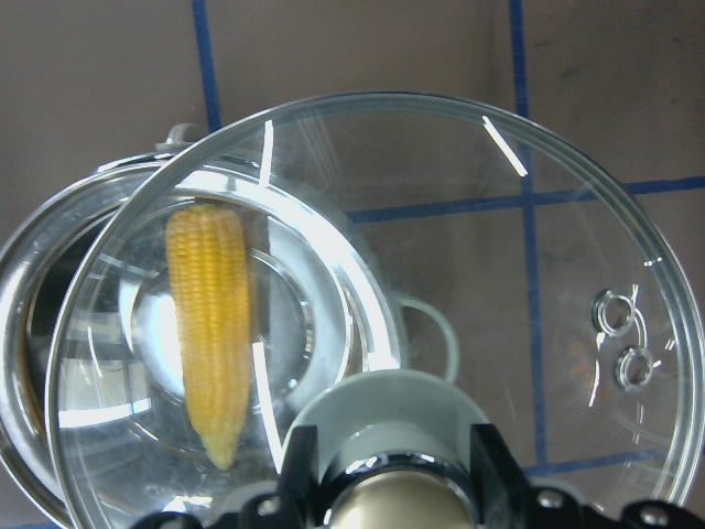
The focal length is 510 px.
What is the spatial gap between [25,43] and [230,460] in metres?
0.353

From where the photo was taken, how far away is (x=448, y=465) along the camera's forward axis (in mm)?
136

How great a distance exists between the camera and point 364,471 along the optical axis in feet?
0.437

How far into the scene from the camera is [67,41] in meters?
0.394

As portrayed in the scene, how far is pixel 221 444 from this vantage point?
29.4 centimetres

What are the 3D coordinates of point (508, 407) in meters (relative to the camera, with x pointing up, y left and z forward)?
(-0.132, -0.135, 0.460)

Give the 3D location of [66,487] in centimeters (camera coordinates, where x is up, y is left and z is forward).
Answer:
(-8.5, 10.9, 18.9)

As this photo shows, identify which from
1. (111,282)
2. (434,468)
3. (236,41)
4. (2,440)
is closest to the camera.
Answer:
(434,468)

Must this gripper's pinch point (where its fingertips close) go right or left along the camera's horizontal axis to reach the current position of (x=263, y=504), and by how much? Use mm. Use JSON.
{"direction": "left", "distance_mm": 31}

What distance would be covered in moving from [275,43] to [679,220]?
372mm

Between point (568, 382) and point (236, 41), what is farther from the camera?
point (568, 382)

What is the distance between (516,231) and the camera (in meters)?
0.428

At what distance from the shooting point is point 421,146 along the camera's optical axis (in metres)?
0.404

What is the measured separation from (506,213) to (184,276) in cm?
26.6

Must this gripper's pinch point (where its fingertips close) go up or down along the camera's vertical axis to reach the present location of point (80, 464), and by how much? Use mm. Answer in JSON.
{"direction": "down", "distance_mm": 20}

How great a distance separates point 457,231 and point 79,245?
0.284 meters

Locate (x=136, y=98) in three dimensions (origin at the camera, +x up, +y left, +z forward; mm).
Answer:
(129, 177, 402)

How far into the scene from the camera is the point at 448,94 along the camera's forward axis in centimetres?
41.5

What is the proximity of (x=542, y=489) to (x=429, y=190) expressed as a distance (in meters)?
0.322

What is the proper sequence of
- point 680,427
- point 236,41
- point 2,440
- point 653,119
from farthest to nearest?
point 653,119 > point 236,41 > point 2,440 > point 680,427

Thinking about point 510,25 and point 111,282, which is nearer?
point 111,282

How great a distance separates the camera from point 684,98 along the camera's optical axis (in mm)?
425

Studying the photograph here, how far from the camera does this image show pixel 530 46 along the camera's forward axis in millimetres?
412

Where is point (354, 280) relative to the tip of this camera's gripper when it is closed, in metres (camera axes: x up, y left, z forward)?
(0.049, 0.014, 0.126)

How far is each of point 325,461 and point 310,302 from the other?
6.22 inches

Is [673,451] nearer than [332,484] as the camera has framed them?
No

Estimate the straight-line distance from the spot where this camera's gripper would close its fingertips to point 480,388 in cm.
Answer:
31.6
